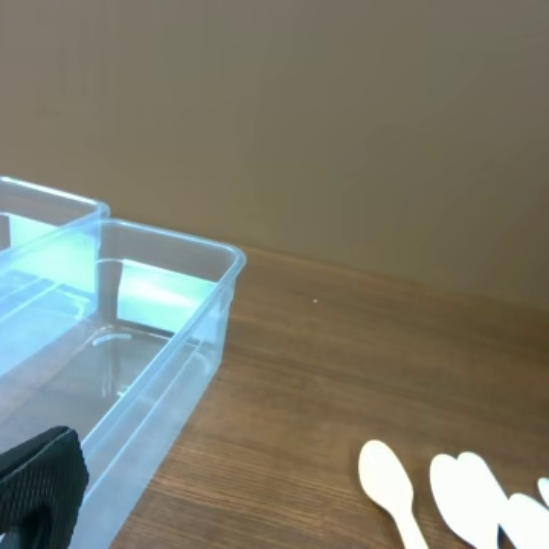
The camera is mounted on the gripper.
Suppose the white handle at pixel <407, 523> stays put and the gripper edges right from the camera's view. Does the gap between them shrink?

yes

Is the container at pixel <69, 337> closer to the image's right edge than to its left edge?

no

